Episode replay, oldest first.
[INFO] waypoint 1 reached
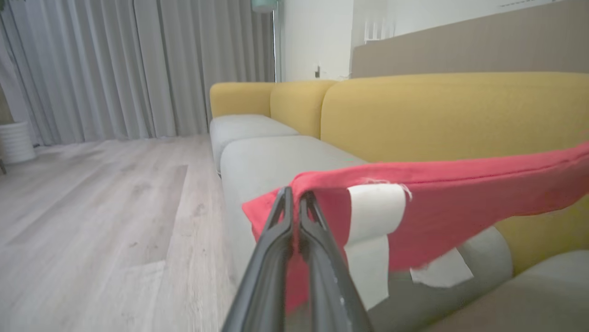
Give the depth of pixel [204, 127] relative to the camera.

I'd estimate 10.1 feet.

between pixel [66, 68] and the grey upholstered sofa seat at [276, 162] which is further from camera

Pixel [66, 68], I'd say.

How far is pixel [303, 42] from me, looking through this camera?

Roughly 7.1 feet.

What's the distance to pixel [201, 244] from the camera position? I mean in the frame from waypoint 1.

That's 3.1 feet.

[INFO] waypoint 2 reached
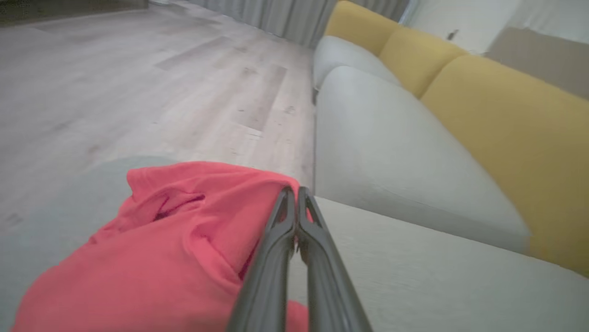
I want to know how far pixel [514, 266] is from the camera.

Around 1.3 feet.

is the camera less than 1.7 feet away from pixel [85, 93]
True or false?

false

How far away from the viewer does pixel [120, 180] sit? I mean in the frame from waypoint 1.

I'd say 5.2 feet.

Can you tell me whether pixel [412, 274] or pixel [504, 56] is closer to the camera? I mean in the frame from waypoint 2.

Pixel [412, 274], by the look of it.

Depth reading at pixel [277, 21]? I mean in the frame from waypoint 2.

Roughly 9.6 feet from the viewpoint.

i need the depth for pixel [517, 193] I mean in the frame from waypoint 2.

I'd say 2.3 feet.

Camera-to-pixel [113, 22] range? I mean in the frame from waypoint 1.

The depth is 7.8 feet.

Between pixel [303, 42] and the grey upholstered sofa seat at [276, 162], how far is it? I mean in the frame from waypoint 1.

6.0 feet or so.

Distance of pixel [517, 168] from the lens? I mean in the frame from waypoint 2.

It's 2.4 feet away.

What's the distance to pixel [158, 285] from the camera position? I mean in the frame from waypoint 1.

Depth: 2.5 feet.

